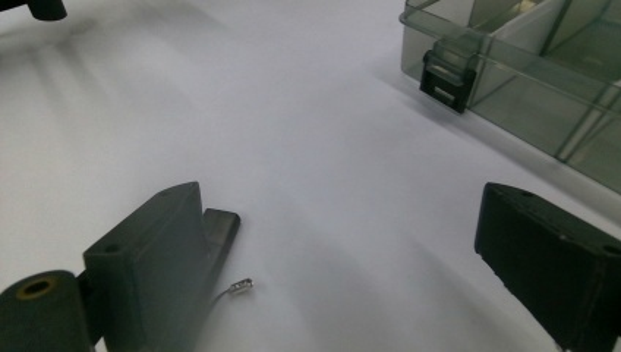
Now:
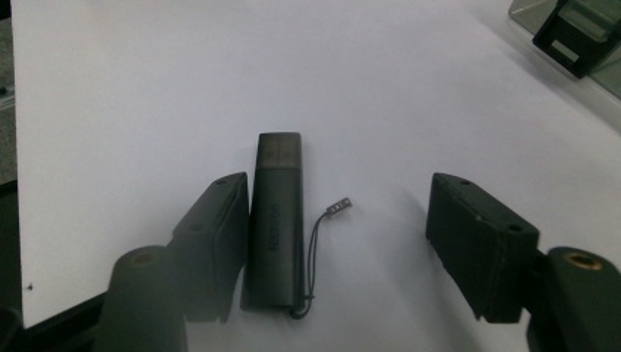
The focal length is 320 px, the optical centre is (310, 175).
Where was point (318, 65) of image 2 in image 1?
[249, 141]
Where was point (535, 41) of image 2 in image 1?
[422, 89]
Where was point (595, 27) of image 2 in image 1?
[452, 75]
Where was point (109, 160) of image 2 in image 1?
[76, 256]
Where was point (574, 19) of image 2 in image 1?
[439, 71]
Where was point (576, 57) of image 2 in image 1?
[453, 98]
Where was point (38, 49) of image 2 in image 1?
[15, 171]
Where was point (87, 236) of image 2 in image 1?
hidden
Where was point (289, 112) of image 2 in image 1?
[226, 186]
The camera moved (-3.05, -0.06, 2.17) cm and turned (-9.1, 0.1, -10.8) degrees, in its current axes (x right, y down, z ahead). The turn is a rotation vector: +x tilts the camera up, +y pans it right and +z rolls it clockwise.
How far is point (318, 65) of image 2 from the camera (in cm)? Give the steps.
In image 1: (249, 141)
Lens distortion: small
Corrected for the turn = (249, 141) rotated by (9.1, -0.1, 10.8) degrees = (259, 77)
Disparity in x = 259 - 318 = -59 px
Pixels from centre = 259 - 310 = -51 px
Depth = (focal length × move right - pixels from centre × move ahead) / disparity = (320 × (-3.05) - (-51) × 2.17) / (-59) = (-976 - (-110.67)) / (-59) = -865.33 / (-59) = 14.7 cm
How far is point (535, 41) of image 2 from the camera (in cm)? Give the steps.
In image 1: (422, 89)
Lens distortion: small
Corrected for the turn = (422, 89) rotated by (9.1, -0.1, 10.8) degrees = (447, 56)
Disparity in x = 447 - 535 = -88 px
Pixels from centre = 447 - 310 = 137 px
Depth = (focal length × move right - pixels from centre × move ahead) / disparity = (320 × (-3.05) - 137 × 2.17) / (-88) = (-976 - 297.29) / (-88) = -1273.29 / (-88) = 14.5 cm
